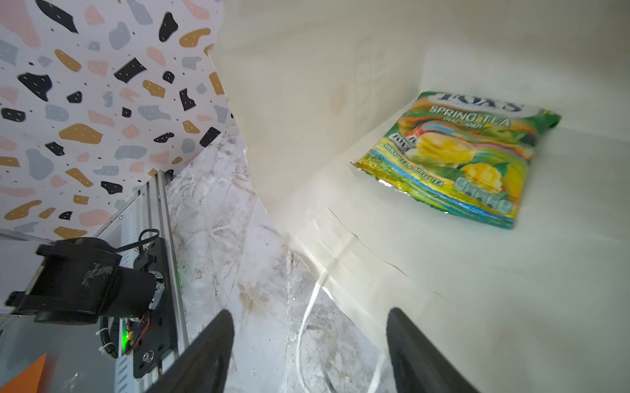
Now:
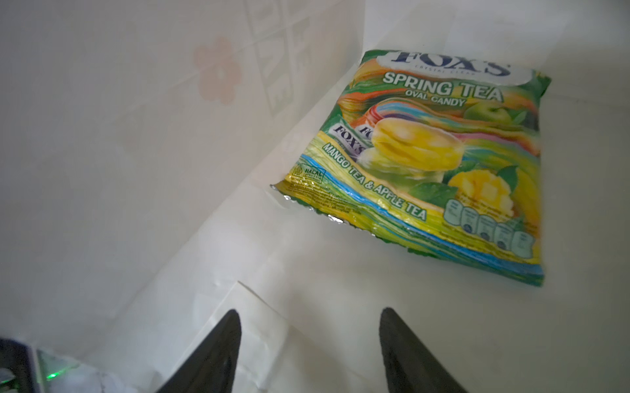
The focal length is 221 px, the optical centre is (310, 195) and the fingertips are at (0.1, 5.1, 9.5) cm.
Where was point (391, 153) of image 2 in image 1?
[427, 152]
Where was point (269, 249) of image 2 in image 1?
[345, 196]
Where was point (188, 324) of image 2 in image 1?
[303, 219]
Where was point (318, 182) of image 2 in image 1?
[378, 163]
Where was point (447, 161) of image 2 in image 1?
[463, 158]
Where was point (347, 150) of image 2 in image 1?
[399, 148]
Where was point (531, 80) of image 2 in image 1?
[536, 115]
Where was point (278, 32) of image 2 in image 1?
[367, 82]
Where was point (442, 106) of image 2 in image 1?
[467, 128]
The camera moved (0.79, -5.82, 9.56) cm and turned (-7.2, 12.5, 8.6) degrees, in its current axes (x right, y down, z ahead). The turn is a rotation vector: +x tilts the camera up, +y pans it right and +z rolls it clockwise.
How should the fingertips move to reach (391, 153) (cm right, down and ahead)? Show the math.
Same point in image 1: (427, 152)
Lens distortion: small
Corrected for the turn = (427, 152) rotated by (7.2, -12.5, -8.6) degrees = (365, 114)
Shift in y = 114 - 153 = -39 px
Pixels from centre = 114 - 195 = -81 px
Depth = (focal length × move down - pixels from centre × move ahead) / shift = (221 × (-5.82) - (-81) × 9.56) / (-39) = (-1286.22 - (-774.36)) / (-39) = -511.86 / (-39) = 13.1 cm
Right of the camera ≈ 4.9 cm
Down from the camera ≈ -2.3 cm
Offset = (right, down, depth) - fingertips = (4.9, -2.3, 13.1) - (0.1, 5.1, 9.5) = (4.8, -7.4, 3.6) cm
Would closing now pinch that exact spot? no
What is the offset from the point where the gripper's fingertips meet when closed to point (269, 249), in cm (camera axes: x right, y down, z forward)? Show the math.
Same point in image 1: (345, 196)
Lens distortion: small
Corrected for the turn = (345, 196) rotated by (7.2, -12.5, -8.6) degrees = (294, 167)
Shift in y = 167 - 249 = -82 px
Pixels from centre = 167 - 195 = -28 px
Depth = (focal length × move down - pixels from centre × move ahead) / shift = (221 × (-5.82) - (-28) × 9.56) / (-82) = (-1286.22 - (-267.68)) / (-82) = -1018.54 / (-82) = 12.4 cm
Right of the camera ≈ -2.3 cm
Down from the camera ≈ 2.8 cm
Offset = (right, down, depth) - fingertips = (-2.3, 2.8, 12.4) - (0.1, 5.1, 9.5) = (-2.4, -2.3, 2.9) cm
Would closing now pinch that exact spot? no
